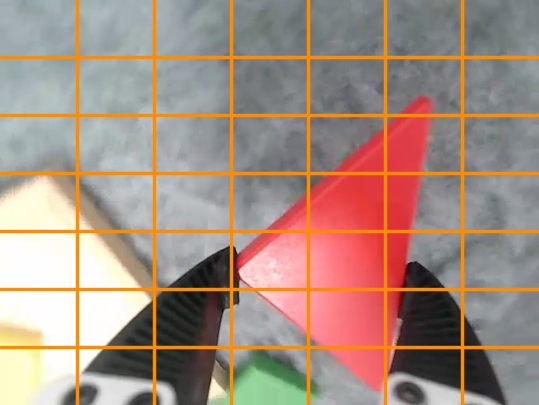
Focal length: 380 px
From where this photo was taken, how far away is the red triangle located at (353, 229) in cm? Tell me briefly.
10.7 centimeters, roughly.

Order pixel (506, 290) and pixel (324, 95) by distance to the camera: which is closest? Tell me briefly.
pixel (324, 95)

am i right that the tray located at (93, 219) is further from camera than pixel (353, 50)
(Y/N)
Y

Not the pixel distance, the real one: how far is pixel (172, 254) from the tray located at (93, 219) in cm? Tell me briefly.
3.1 centimeters

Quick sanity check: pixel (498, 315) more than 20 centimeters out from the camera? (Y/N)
N

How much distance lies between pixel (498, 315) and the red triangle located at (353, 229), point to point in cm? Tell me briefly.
roughly 9.5 centimeters

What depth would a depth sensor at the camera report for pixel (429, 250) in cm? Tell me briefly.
About 14.3 centimeters.

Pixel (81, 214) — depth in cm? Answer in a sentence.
That's 12.7 centimeters.

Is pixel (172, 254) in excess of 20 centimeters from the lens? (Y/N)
N

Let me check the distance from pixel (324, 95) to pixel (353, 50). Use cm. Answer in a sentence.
They're about 1.5 centimeters apart.

